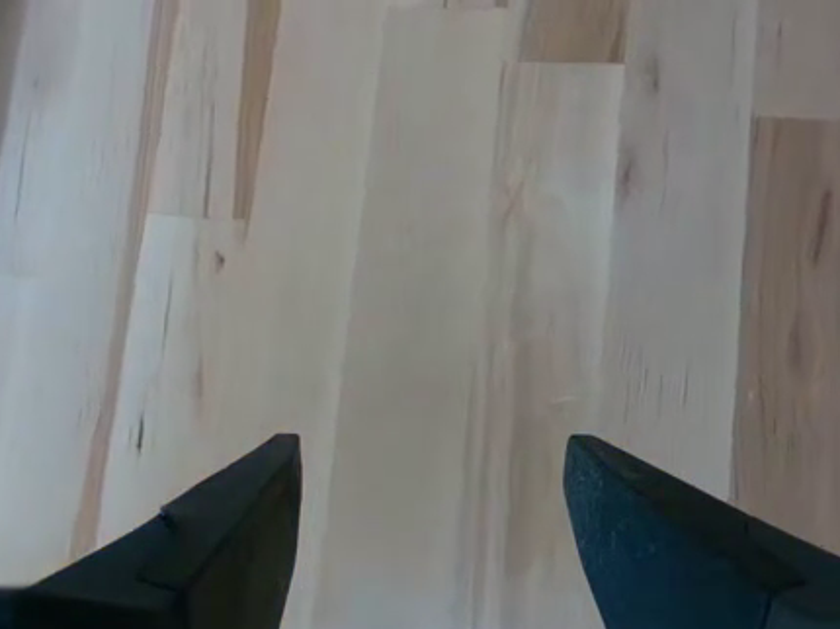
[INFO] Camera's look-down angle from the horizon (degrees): 79
